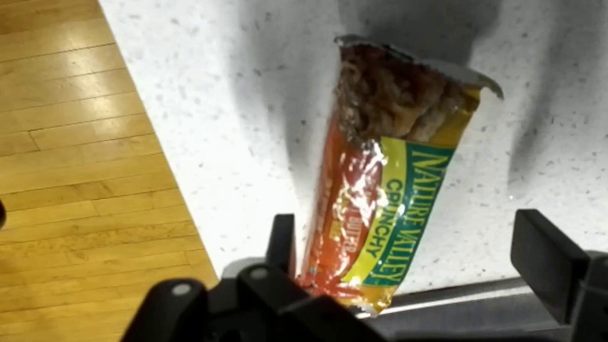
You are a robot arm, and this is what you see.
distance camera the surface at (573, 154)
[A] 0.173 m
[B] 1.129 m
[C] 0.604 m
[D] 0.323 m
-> A
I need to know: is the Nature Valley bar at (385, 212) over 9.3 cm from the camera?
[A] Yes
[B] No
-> A
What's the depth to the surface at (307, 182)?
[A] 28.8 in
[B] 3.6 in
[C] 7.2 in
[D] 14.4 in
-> C
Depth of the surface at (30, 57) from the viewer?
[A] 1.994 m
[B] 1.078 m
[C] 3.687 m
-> B
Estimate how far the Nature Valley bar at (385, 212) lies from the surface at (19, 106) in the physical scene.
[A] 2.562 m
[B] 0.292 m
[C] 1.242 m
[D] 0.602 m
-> C
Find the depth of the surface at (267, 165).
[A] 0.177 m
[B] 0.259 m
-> A
